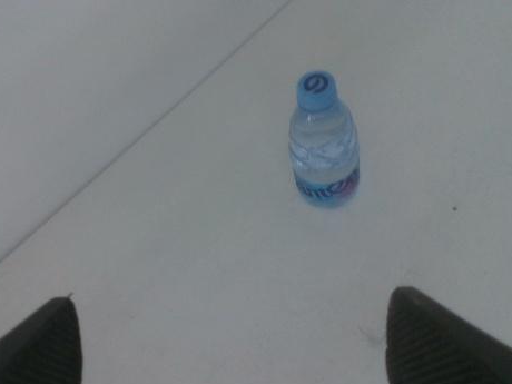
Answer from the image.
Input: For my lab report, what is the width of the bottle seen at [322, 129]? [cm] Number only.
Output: 6.0
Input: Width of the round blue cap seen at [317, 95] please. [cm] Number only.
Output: 3.1
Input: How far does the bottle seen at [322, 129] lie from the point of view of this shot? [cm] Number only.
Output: 41.9
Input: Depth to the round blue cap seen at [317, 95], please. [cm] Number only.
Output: 40.1
